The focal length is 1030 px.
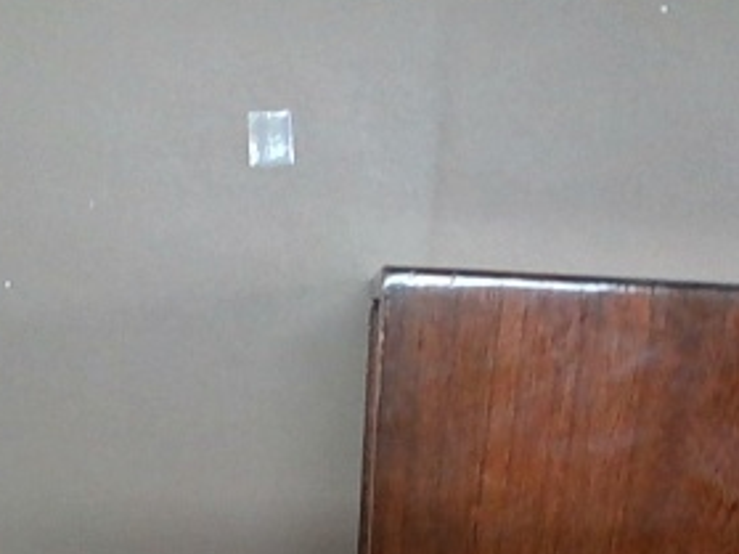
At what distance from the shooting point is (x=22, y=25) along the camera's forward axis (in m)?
0.57

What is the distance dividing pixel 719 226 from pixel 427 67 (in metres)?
0.18

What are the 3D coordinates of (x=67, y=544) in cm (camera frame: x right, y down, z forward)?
(-16.9, 15.0, 56.1)

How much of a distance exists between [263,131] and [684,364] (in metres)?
0.29

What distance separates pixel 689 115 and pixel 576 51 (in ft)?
0.24

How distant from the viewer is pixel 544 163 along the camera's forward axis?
1.889 ft

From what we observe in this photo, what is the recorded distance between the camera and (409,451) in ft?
1.18

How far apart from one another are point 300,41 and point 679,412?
0.31 metres

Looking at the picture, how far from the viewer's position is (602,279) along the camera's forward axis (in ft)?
1.21

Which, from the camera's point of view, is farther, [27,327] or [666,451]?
[27,327]

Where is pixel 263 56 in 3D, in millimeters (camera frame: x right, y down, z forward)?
(-58, -120, 572)

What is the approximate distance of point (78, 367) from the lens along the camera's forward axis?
564 millimetres

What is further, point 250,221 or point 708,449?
point 250,221

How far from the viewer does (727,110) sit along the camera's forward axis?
58.0 cm

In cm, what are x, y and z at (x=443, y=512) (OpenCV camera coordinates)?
(2.6, 8.4, 36.1)

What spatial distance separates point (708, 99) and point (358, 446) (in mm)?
273

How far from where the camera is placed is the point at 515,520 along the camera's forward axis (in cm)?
36.2

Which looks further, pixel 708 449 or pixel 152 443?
pixel 152 443

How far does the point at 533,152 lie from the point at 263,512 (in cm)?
25.0

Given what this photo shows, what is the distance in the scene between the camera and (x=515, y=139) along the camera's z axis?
0.57 metres

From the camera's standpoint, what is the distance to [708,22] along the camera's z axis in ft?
1.91
